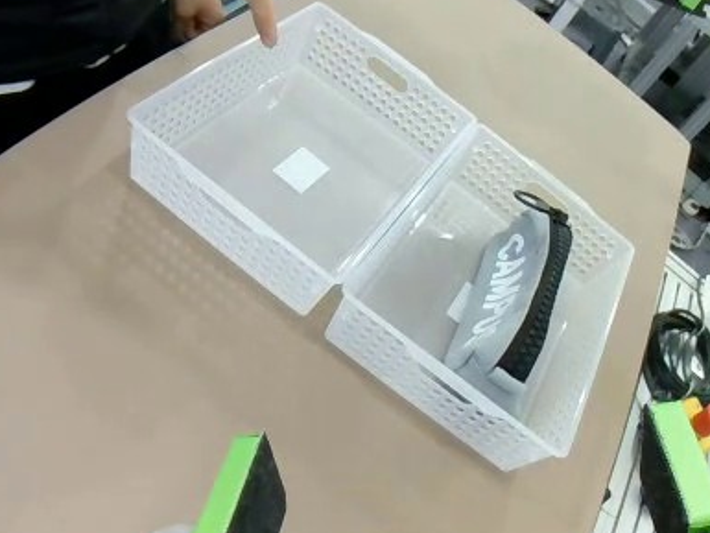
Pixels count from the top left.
Query: Ranking the spot at x=176, y=454 and the grey bag located at x=502, y=303 by distance from the camera, which comes out farther? Reply in plain English.
Result: The grey bag located at x=502, y=303 is the more distant one.
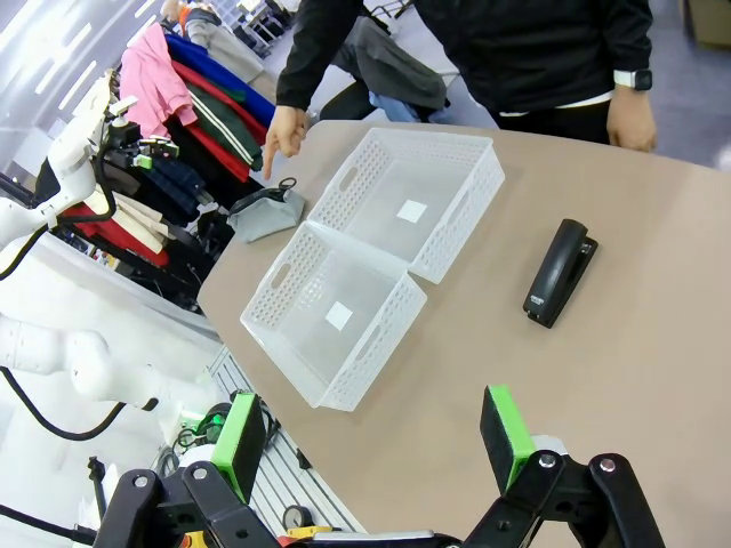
Query: Ranking the stapler located at x=560, y=274 and the spot at x=338, y=265 by distance from the camera, which comes out farther? Reply in plain English.
Result: The spot at x=338, y=265 is the more distant one.
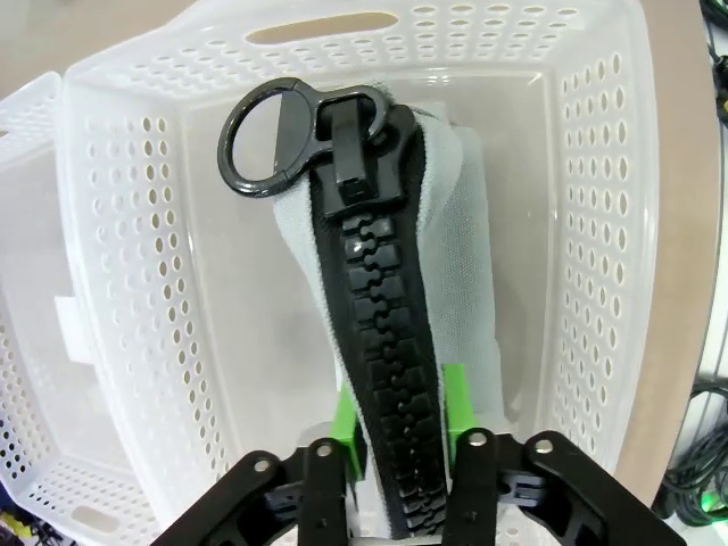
Query: Ranking the spot at x=232, y=79 and the toothed black strap located at x=382, y=307 by distance from the camera, which comes out farther? Reply in plain English.
Result: The spot at x=232, y=79 is the more distant one.
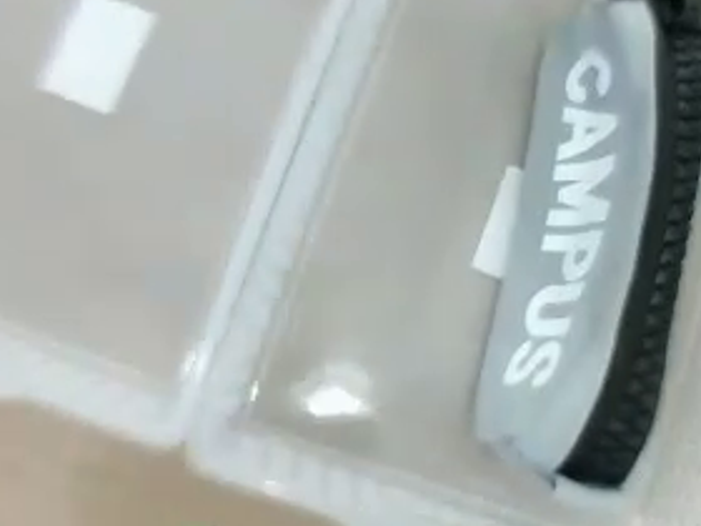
Query: Ranking the spot at x=589, y=384 and the bag located at x=552, y=274 by distance from the camera, which comes out farther? Reply in plain English.
Result: The bag located at x=552, y=274 is the more distant one.
